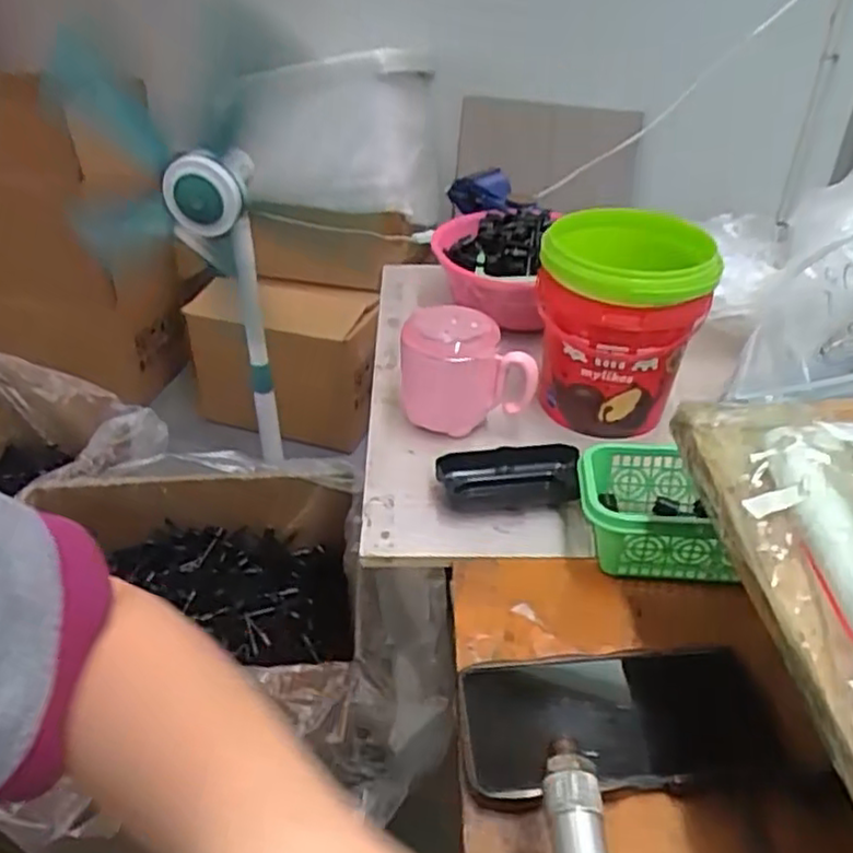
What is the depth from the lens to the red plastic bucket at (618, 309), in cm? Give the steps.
Edges: (626, 208), (626, 439)
Actual size parallel to the image plane ≈ 19.1 cm
Size in pixels = 439 − 208 = 231 px
Focal length ≈ 750 px
Depth = focal length × actual size / size in pixels = 750 × 19.1 / 231 = 62.0 cm
